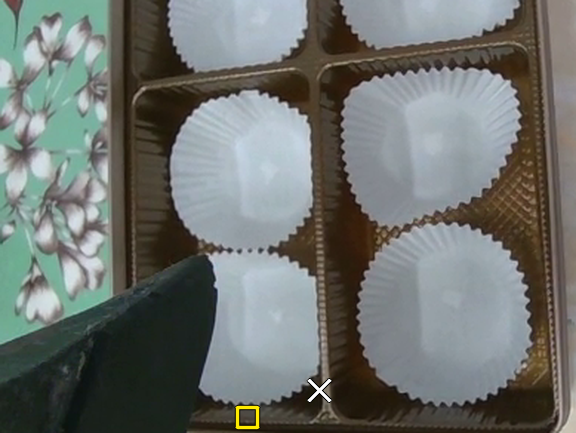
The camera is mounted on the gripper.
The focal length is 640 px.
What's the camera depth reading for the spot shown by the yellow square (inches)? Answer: ~11.6 inches.
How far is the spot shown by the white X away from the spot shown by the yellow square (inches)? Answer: ~1.3 inches.
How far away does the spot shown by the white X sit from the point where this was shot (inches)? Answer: ~11.7 inches.
